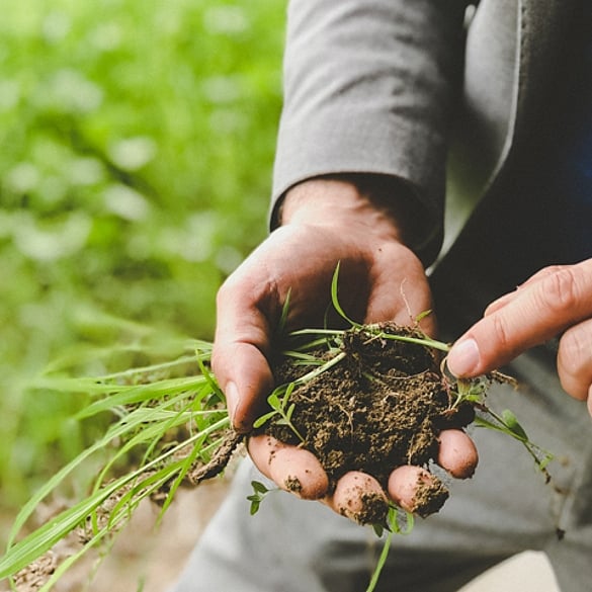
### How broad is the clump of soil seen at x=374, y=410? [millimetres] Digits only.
84

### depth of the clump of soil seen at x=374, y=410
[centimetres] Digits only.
50.4

